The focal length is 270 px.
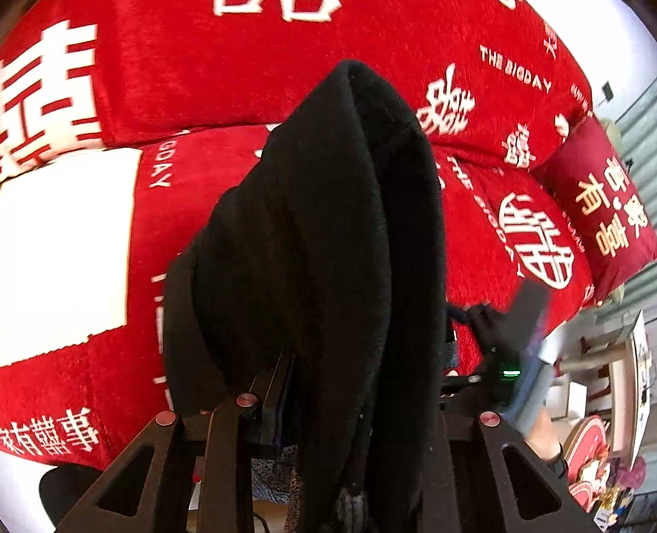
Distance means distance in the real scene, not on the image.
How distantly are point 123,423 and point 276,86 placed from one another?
0.54m

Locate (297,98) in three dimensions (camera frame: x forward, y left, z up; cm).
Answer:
(42.5, 5.7, 31.0)

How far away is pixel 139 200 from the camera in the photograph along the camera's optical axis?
311mm

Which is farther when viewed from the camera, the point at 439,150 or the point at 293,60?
the point at 439,150

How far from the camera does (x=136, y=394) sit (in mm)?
217

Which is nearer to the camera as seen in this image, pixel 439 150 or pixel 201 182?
pixel 201 182

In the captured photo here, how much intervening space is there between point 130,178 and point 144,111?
0.444ft

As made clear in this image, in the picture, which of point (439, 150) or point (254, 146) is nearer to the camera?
point (254, 146)

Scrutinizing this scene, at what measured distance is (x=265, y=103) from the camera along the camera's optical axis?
415 mm

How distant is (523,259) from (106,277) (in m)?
0.71

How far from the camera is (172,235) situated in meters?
0.30

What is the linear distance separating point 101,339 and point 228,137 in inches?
14.21

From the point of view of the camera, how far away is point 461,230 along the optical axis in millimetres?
438

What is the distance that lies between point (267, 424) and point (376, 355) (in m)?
0.04

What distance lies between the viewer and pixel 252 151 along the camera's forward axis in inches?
15.31

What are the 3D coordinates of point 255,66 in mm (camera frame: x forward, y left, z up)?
(338, 118, 328)

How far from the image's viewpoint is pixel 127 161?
32.6 cm

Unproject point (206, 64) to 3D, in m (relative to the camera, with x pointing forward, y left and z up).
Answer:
(0.304, 0.192, 0.323)

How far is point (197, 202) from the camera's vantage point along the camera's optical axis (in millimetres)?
332

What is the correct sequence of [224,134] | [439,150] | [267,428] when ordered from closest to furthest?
[267,428] → [224,134] → [439,150]

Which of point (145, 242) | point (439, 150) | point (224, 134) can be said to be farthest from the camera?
point (439, 150)

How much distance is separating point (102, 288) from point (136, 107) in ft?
1.03

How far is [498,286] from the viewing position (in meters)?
0.40
